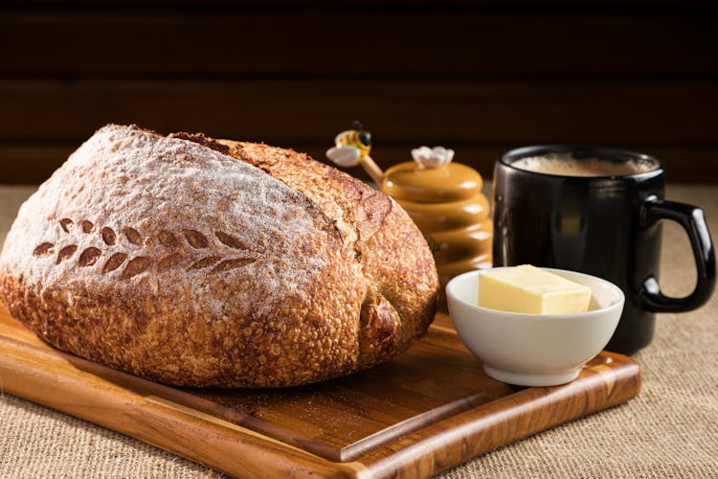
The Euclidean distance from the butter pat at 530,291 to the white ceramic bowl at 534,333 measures 2.1 cm.
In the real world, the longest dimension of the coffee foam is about 8.6 cm.
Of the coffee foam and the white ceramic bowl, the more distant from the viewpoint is the coffee foam.
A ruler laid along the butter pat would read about 5.6 cm.
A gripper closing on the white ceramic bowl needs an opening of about 7.7 cm.
